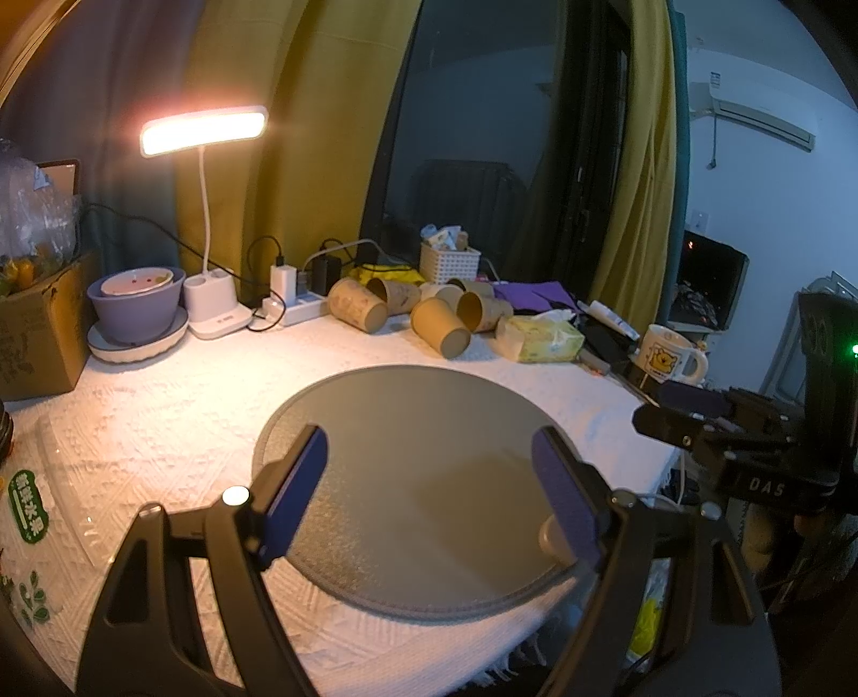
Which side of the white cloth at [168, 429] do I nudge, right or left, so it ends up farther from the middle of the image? Right
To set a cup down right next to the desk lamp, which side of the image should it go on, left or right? Left
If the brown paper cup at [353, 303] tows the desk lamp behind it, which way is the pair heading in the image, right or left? Right
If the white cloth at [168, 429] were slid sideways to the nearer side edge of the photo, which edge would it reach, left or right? Left
